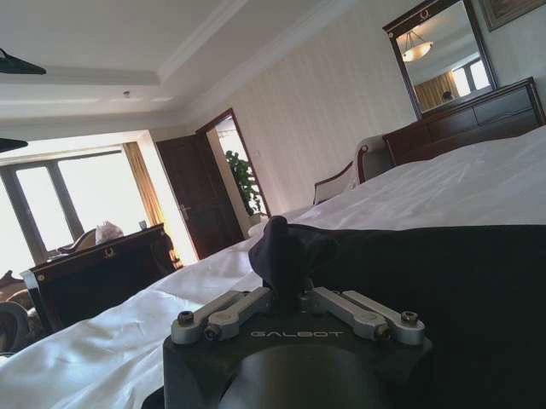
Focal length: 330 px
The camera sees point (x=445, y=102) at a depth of 313.5 cm.
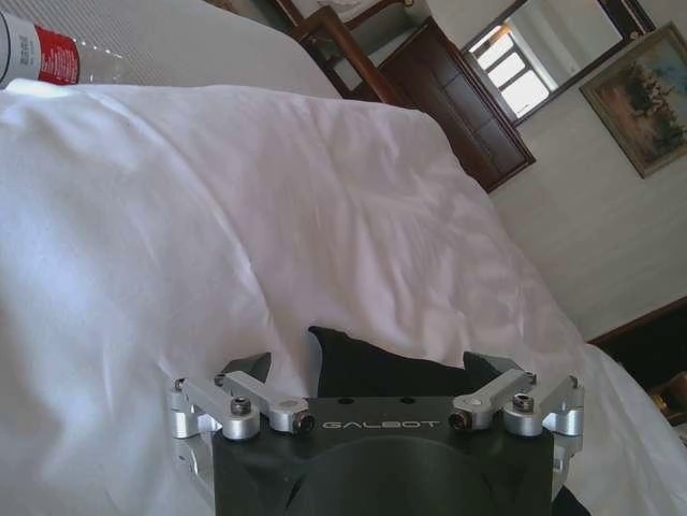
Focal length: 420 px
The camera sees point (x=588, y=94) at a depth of 296.2 cm.
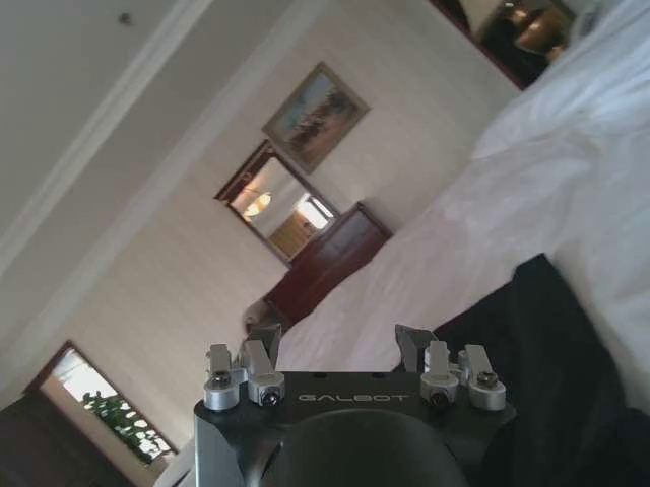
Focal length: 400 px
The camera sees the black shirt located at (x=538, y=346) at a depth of 28.1 cm.
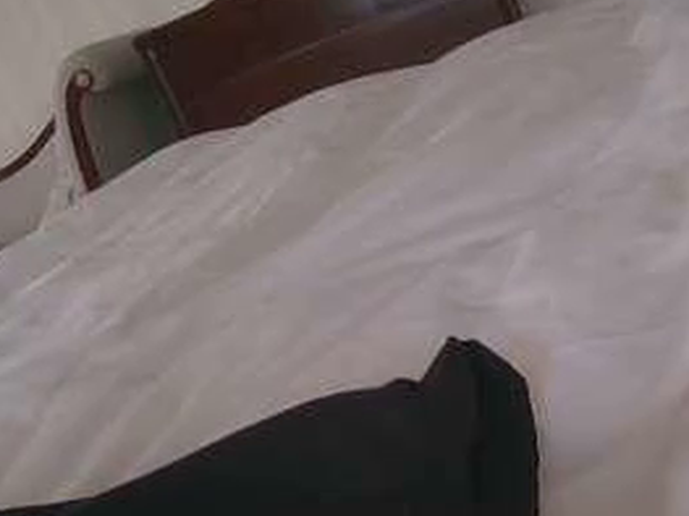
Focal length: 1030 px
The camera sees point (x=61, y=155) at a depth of 335.9 cm.
